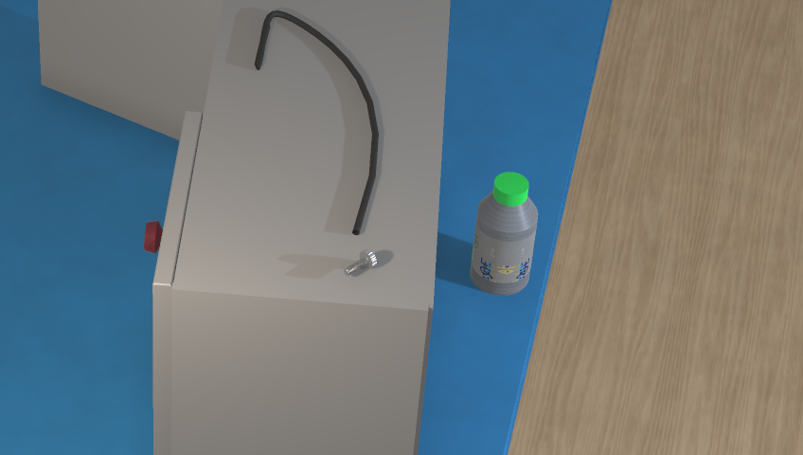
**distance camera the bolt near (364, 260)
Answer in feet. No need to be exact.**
Estimated at 6 feet.

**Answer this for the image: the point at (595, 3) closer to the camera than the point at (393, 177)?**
no

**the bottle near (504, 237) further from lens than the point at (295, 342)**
yes

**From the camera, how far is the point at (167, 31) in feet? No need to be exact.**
Somewhere near 7 feet.

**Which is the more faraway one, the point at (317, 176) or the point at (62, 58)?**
the point at (62, 58)

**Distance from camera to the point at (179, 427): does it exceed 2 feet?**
yes

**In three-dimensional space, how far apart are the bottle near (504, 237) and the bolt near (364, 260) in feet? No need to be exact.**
About 1 foot, straight-line.

